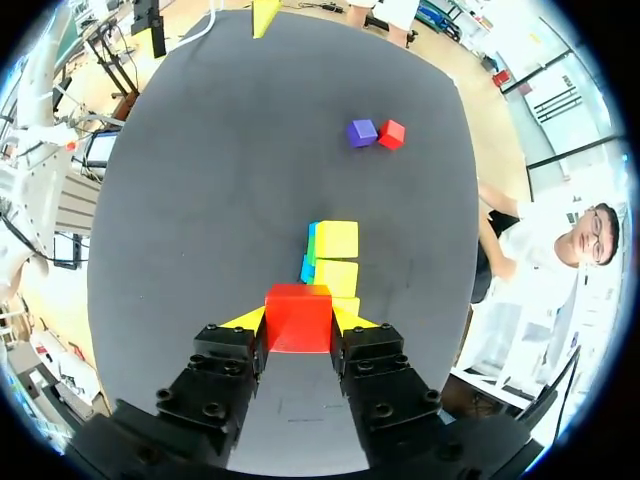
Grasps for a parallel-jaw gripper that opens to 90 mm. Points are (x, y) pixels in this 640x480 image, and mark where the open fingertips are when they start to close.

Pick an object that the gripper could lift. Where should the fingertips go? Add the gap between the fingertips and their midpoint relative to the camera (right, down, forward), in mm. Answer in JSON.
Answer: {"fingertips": [[343, 120], [368, 153]], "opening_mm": 62, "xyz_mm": [70, -136, 272]}

